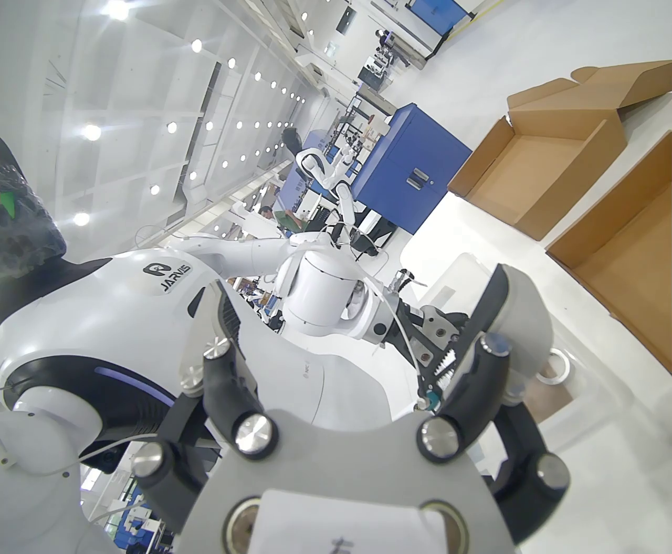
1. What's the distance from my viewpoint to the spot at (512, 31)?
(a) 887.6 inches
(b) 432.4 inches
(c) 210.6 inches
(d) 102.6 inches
(d)
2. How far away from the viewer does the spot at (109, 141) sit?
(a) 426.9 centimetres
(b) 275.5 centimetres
(b)
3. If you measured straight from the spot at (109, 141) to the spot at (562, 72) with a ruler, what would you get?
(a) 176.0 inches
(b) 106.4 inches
(a)
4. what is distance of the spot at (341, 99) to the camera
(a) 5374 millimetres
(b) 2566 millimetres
(a)
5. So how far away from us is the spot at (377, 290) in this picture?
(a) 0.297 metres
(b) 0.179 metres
(a)
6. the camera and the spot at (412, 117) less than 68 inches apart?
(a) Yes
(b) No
(a)
